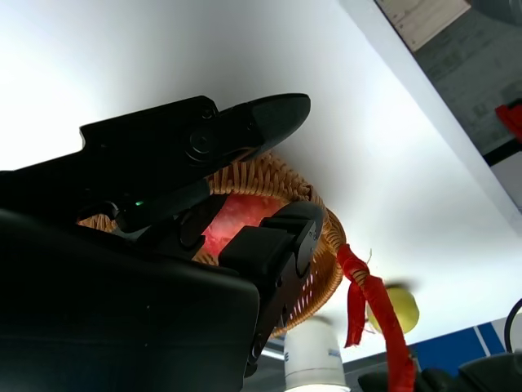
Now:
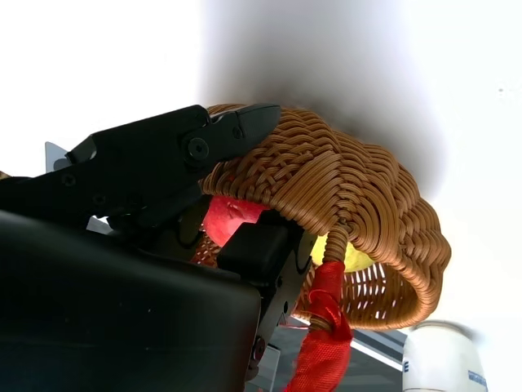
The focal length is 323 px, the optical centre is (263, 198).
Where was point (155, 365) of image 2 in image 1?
on the gripper
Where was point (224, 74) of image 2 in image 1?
hidden
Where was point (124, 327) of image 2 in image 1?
on the gripper
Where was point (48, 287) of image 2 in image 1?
on the gripper
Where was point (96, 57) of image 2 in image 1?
out of view
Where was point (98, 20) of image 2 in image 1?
[0, 104]
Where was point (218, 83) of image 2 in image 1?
hidden
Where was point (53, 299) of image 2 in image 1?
on the gripper
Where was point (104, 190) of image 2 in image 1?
on the gripper
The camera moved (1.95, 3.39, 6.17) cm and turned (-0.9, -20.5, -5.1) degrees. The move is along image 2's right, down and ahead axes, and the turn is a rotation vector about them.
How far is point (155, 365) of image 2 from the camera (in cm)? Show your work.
Same point in image 1: it moves with the camera, so can't triangulate
Depth ~ 7.2 cm
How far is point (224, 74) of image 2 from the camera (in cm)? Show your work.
Same point in image 1: hidden, so can't triangulate
Depth ~ 21.4 cm
